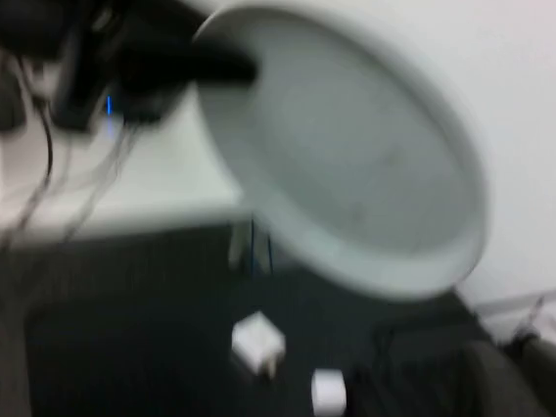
Tell me which of pixel (413, 17) and pixel (47, 43) sits nearer to the lens. -> pixel (47, 43)
how much further is pixel (72, 203) than pixel (542, 380) from the cam
Give it in millimeters. Roughly is fine. -> around 768 millimeters
depth from camera for pixel (295, 301)
Give it in millimeters. Roughly is fine. -> around 801 millimeters
Let me know the depth of pixel (2, 378). Give it in millimeters. Roughly is fine. -> around 654 millimeters
Distance of pixel (321, 324) from the lens? Give it in millimeters. Roughly is fine. -> around 780 millimeters
If I drew a straight line from pixel (413, 17) to pixel (47, 43), how long would it be? Give it in millimeters. Roughly is fine. -> around 808 millimeters
